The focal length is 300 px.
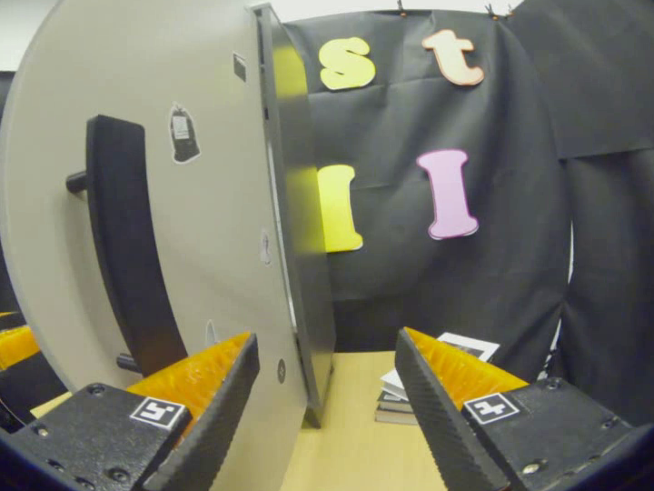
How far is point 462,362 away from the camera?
108 millimetres

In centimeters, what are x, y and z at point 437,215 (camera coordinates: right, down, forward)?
(32.8, -9.5, 82.0)

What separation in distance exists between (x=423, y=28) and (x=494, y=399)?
114.2 cm

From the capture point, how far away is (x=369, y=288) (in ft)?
2.95

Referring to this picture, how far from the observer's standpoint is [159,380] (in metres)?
0.09

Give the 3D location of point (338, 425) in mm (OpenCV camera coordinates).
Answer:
(28, 451, 528)

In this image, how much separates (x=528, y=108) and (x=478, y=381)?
999mm

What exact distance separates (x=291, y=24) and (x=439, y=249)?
1078 millimetres

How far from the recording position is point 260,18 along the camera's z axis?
346 mm

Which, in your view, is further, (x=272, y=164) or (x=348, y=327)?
(x=348, y=327)

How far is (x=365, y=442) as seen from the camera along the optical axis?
1.529ft

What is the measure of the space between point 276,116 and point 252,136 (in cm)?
6.5

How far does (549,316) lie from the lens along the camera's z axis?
77.0cm

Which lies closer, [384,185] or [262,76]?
[262,76]

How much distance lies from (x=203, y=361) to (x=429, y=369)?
3.85 inches

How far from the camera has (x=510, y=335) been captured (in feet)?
2.67

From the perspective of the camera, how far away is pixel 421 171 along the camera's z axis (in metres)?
0.81

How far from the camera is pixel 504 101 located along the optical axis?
69.8cm

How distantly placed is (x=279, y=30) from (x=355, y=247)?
2.278 ft

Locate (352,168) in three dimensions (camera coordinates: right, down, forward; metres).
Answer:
(0.080, -0.264, 0.859)
